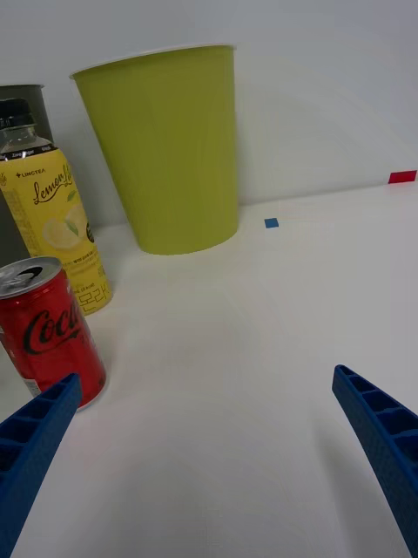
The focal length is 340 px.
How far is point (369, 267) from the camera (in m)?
0.358
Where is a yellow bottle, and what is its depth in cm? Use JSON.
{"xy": [53, 221], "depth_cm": 31.0}
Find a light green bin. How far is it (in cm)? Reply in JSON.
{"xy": [165, 148], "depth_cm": 39.0}
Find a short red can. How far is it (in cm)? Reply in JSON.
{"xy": [51, 333], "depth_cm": 21.3}
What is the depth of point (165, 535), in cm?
16.8
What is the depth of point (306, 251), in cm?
41.3
